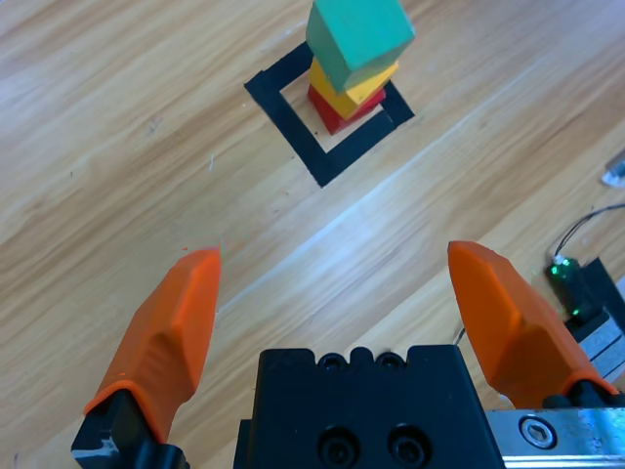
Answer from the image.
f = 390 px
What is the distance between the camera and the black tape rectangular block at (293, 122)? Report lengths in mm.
312
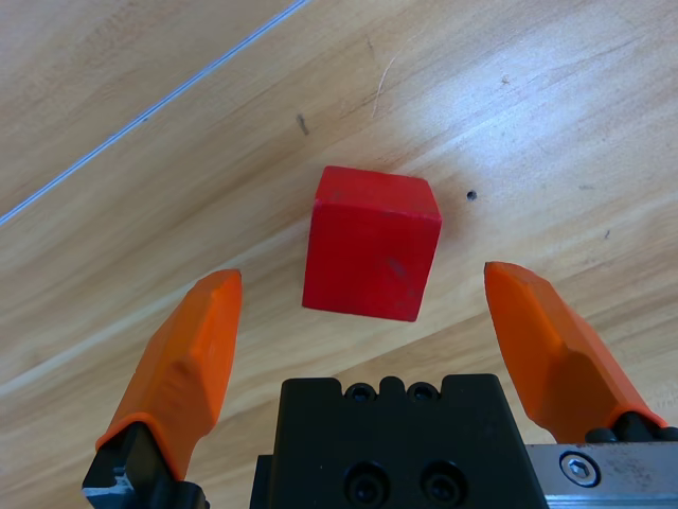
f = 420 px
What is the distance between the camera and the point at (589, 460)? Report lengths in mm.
65
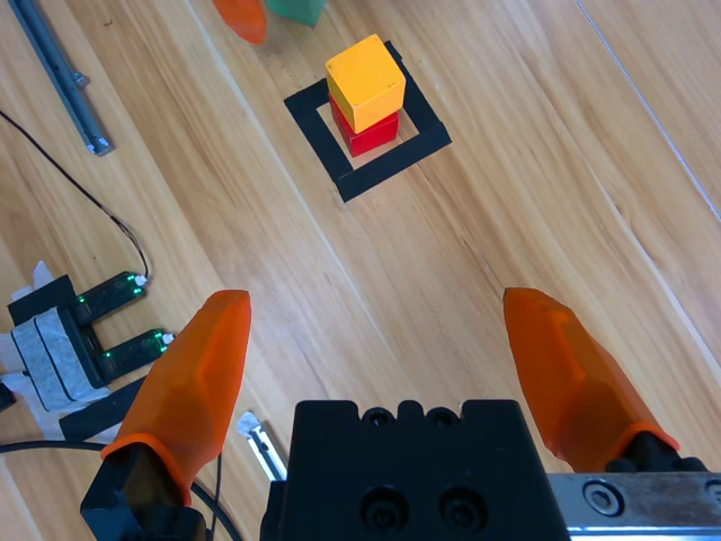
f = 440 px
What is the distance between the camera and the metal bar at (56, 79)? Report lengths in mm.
357
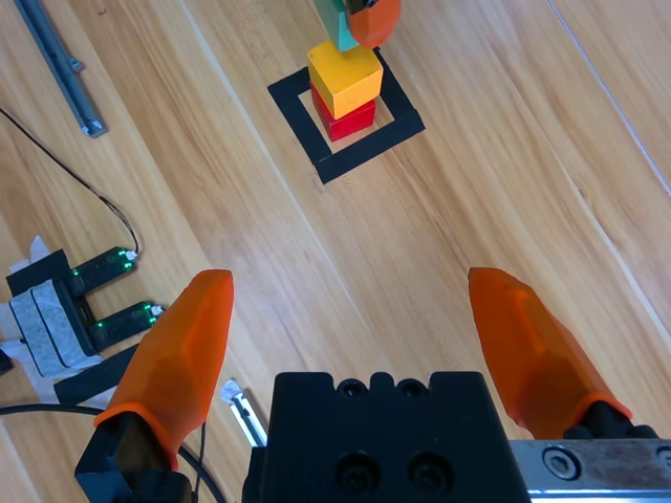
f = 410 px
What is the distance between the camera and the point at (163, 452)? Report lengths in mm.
86
